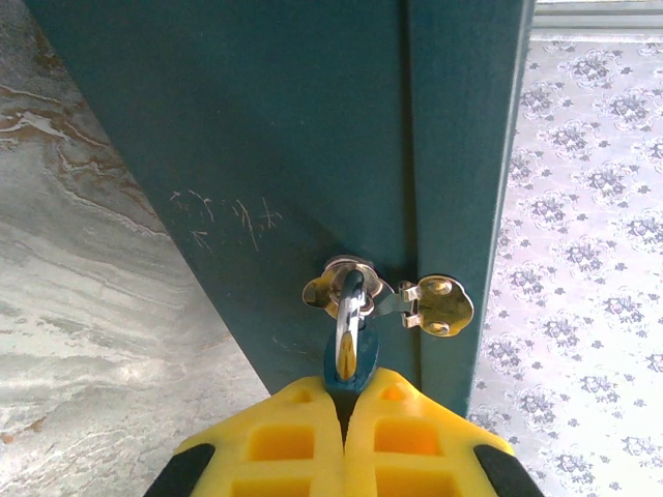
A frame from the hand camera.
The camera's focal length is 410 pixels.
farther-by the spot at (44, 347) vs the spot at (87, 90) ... 4.1 cm
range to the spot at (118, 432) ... 15.3 cm
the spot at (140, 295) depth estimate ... 14.5 cm
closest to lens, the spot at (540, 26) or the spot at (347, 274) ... The spot at (347, 274)
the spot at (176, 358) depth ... 16.8 cm
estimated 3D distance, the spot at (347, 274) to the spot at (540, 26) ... 75.6 cm
